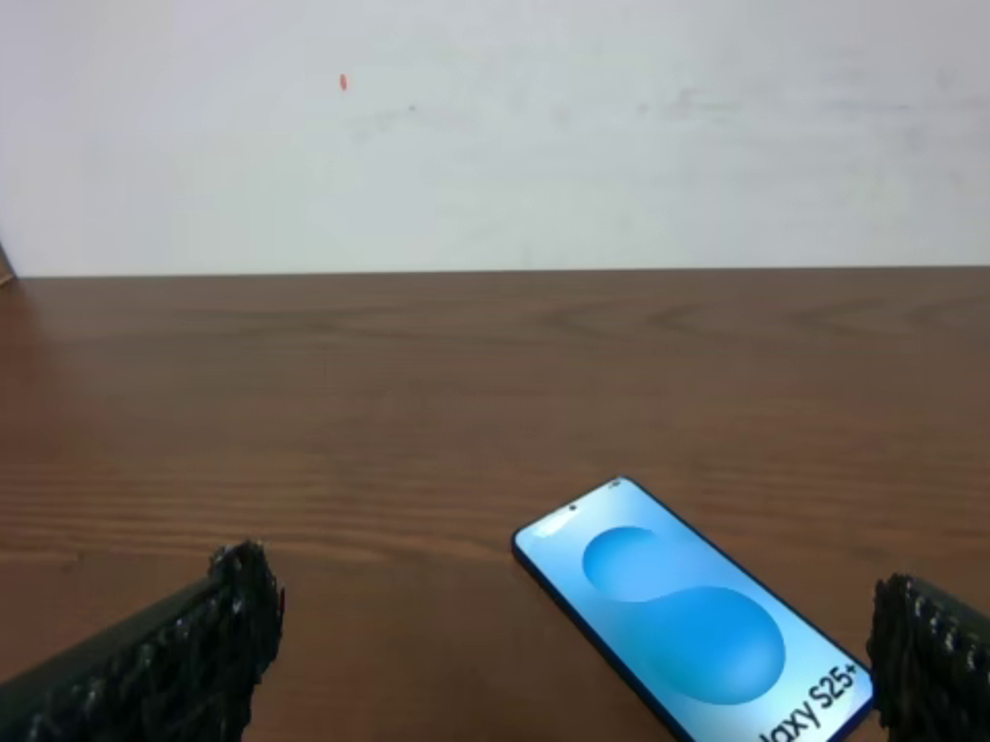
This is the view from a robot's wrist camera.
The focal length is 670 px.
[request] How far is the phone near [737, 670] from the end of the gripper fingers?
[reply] 19 cm
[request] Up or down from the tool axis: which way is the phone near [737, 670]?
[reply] down
